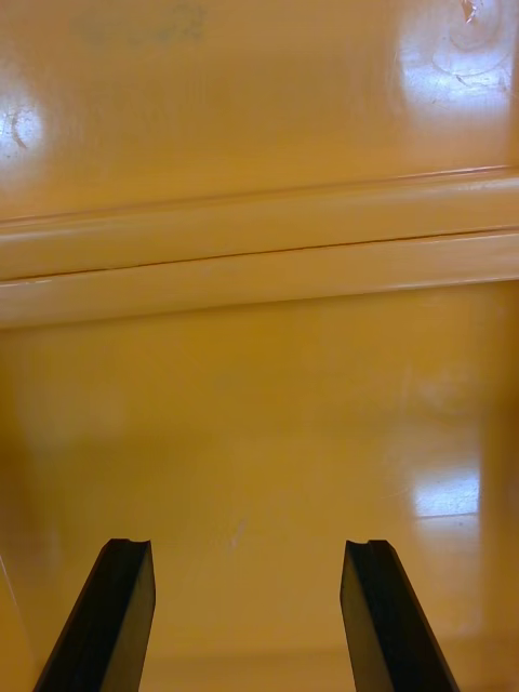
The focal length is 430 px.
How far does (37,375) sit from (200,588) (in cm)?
15.2

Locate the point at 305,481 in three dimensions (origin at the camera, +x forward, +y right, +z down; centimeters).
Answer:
(22.5, 2.9, 7.2)

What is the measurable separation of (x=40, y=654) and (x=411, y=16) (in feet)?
1.267

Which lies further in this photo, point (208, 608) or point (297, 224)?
point (208, 608)

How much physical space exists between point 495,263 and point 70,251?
128 mm

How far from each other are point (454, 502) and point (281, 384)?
0.387ft

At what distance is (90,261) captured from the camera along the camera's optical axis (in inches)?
5.07

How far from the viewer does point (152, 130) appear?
17.6 centimetres

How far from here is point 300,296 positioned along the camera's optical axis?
13.2cm

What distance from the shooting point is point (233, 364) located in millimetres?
206

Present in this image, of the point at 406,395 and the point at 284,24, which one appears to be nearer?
the point at 284,24

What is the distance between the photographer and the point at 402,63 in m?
0.169

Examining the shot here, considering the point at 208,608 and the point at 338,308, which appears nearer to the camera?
the point at 338,308

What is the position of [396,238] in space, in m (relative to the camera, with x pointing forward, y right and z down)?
(0.126, 0.043, -0.032)

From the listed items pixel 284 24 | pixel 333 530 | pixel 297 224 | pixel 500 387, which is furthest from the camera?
pixel 333 530

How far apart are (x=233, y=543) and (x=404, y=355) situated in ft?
0.455

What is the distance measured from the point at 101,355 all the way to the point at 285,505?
0.125m

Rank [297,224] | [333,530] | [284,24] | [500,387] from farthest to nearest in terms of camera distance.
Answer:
[333,530], [500,387], [284,24], [297,224]

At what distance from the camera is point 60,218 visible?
0.184m

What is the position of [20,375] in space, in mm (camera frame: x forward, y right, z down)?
(208, -113, 15)

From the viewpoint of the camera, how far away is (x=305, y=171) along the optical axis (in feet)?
0.592

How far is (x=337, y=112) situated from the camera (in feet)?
0.570

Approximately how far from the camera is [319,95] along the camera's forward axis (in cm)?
17.2
